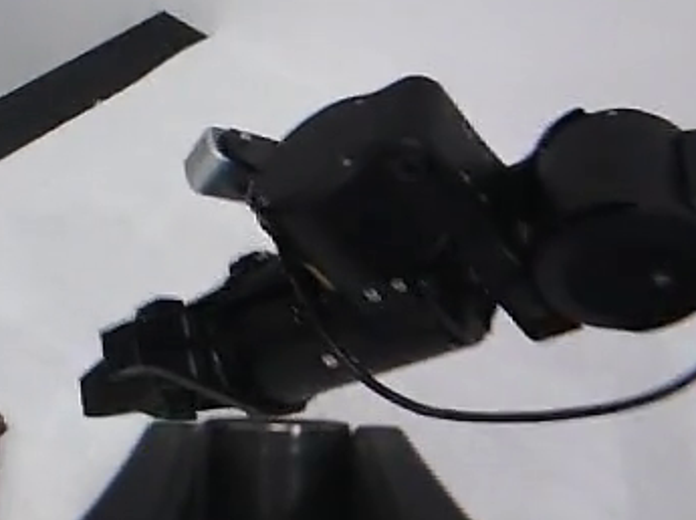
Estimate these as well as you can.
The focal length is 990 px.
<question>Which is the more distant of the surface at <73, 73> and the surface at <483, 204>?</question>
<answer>surface at <73, 73></answer>
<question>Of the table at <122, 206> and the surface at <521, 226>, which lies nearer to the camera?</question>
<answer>surface at <521, 226></answer>
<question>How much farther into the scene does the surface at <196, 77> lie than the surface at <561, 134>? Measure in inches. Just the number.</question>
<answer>23.2</answer>
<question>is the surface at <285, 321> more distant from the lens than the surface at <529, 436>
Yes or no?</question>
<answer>No.</answer>
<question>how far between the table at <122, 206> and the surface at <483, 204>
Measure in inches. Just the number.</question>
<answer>20.2</answer>
